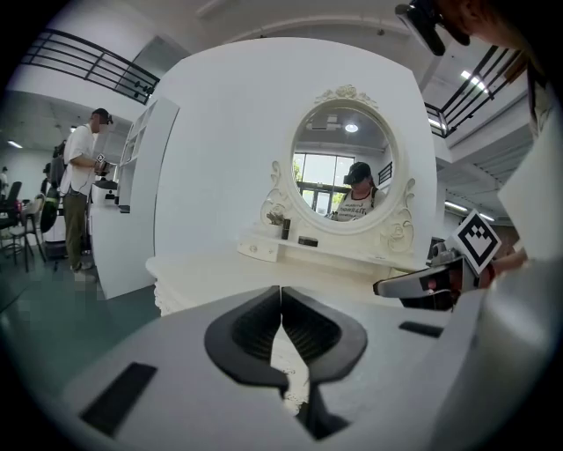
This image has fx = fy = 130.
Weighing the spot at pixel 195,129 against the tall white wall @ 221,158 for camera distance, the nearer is the tall white wall @ 221,158.
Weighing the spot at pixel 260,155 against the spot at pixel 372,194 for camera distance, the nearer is the spot at pixel 372,194.
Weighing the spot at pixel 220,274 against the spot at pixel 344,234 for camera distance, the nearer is the spot at pixel 220,274.
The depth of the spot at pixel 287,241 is 44.7 cm.
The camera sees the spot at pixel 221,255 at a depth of 45.4 cm.
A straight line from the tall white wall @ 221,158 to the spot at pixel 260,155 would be 27.8 cm long.
